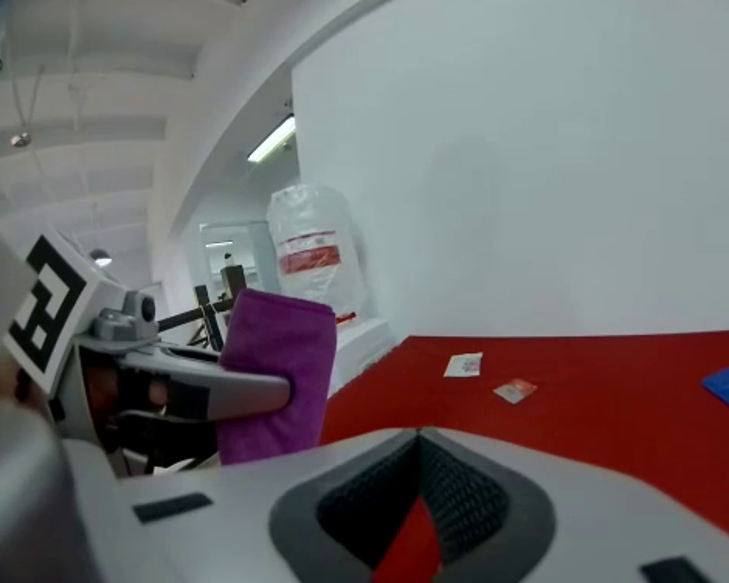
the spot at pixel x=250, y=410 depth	5.0 inches.
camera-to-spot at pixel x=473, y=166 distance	23.3 inches.
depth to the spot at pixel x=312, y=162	39.1 inches.
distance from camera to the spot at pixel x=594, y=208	16.0 inches.
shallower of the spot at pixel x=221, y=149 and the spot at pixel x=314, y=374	The spot at pixel x=314, y=374.
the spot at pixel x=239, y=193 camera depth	164.0 inches.
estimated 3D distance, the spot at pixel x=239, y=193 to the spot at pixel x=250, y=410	197.5 inches.
